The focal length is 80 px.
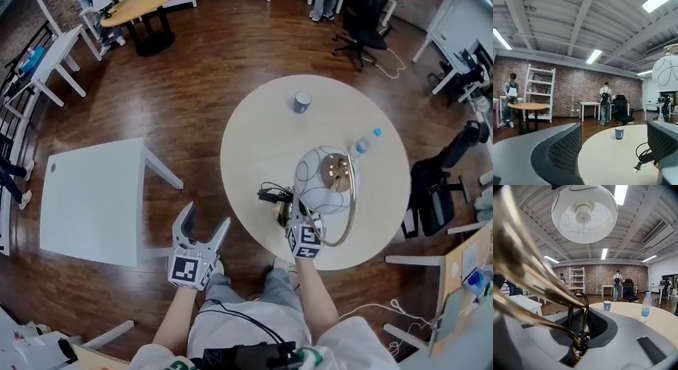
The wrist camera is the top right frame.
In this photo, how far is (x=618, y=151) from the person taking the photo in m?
0.490

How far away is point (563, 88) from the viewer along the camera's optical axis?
4.140 meters

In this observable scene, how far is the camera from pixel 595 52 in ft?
7.984

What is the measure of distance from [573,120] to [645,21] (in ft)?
14.373

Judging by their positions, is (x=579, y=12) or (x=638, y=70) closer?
(x=579, y=12)

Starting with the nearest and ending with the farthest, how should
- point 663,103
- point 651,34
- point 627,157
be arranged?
point 627,157 → point 651,34 → point 663,103

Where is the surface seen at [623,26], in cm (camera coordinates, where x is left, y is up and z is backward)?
(-92.9, 184.6, -176.1)

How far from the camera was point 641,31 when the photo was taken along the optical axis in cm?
170.7

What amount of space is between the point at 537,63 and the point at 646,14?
4.472 metres

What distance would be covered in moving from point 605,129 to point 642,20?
3532mm

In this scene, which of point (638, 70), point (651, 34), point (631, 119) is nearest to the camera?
point (651, 34)

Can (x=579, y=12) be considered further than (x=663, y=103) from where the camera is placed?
No

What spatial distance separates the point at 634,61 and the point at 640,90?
2.849m

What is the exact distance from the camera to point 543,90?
154.60 inches

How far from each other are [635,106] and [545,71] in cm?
584.8

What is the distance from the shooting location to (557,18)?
6.336 feet

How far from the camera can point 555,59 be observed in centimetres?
398.6

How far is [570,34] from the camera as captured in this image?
2607 millimetres

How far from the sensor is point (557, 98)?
4080 mm

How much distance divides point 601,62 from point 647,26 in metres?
3.003

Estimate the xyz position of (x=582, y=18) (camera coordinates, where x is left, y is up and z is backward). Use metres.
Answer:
(0.187, 1.588, -1.514)

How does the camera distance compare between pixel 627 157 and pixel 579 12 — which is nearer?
pixel 627 157

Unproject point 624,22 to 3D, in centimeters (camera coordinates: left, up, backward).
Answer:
(-90.9, 186.1, -163.9)
